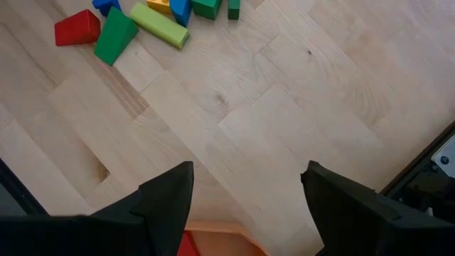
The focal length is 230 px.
Q1. Determine whether the red block at pixel (x=78, y=29) is narrower than 22 mm. Yes or no?
A1. no

Q2. Range to the long green block at pixel (x=147, y=18), in millimetres? Just the number.
A2. 286

Q3. What distance separates the long blue block at pixel (x=182, y=10) from the camera, in millimetres? Just the number.
A3. 275

Q4. need distance the red block at pixel (x=78, y=29) to the long green block at pixel (x=147, y=18)
Report lengths in millimetres. Just the number.
A4. 86

